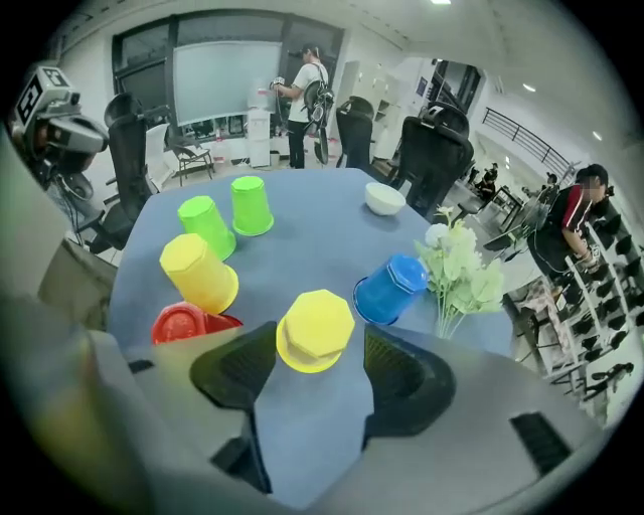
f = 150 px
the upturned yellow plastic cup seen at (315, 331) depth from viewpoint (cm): 9
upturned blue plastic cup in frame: YES
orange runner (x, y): not visible
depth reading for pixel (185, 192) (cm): 29
